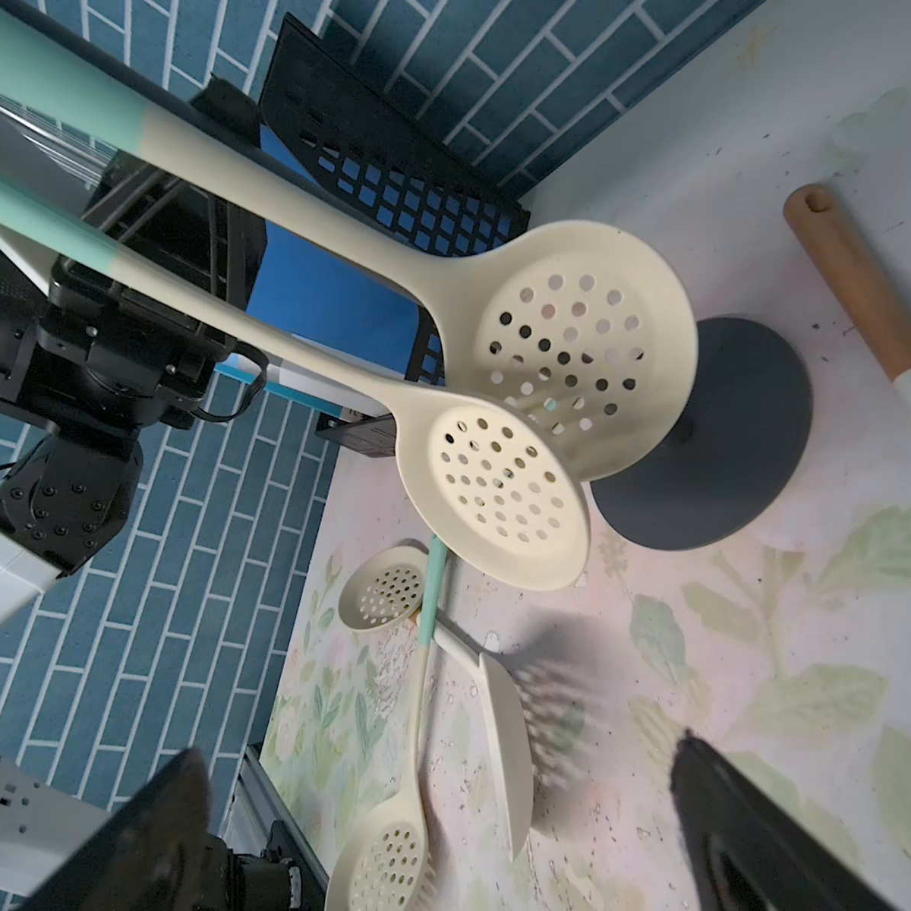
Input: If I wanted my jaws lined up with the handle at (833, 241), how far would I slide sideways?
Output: 204 millimeters right
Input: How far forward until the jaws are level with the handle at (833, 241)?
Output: approximately 221 millimeters
